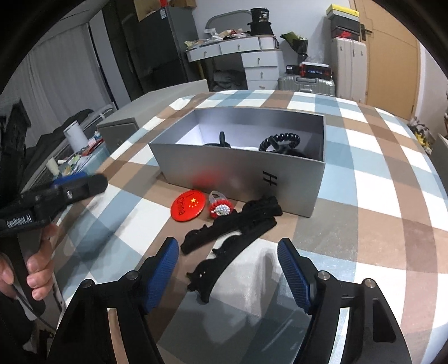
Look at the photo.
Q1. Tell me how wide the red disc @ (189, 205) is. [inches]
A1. The red disc @ (189, 205): about 1.6 inches.

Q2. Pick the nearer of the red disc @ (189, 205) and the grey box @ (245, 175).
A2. The grey box is in front.

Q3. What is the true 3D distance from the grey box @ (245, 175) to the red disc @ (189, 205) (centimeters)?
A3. 7.1 centimeters

